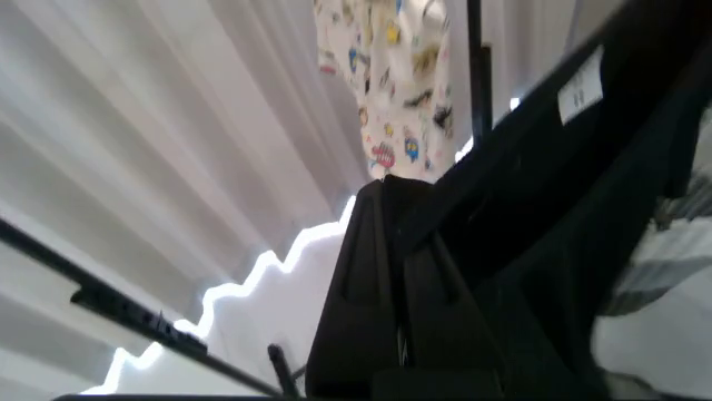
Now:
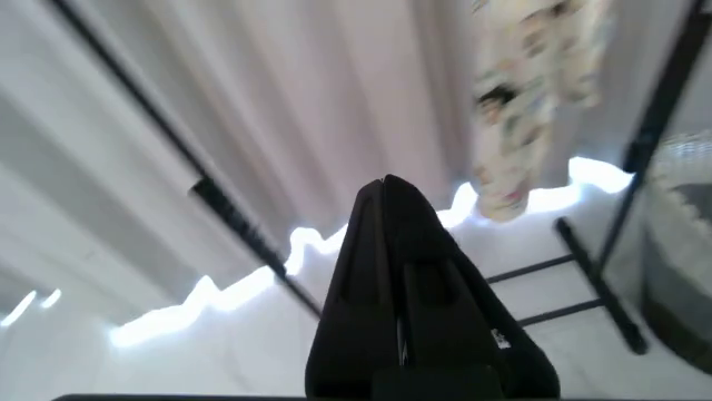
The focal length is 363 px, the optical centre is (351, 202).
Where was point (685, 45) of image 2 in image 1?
[480, 68]
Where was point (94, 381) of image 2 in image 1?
out of view
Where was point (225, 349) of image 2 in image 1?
out of view
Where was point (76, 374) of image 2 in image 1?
out of view
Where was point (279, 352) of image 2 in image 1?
out of view
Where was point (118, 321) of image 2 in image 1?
out of view
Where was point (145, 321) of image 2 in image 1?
out of view
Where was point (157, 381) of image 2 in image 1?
out of view
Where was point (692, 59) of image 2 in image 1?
[489, 78]
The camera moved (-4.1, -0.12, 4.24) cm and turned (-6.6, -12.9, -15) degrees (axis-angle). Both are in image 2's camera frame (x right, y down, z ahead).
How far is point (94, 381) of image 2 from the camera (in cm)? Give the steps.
Match in image 1: out of view, so can't triangulate
Estimated depth ~ 121.7 cm
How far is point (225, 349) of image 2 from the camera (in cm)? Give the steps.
Match in image 1: out of view, so can't triangulate
Estimated depth ~ 115.4 cm
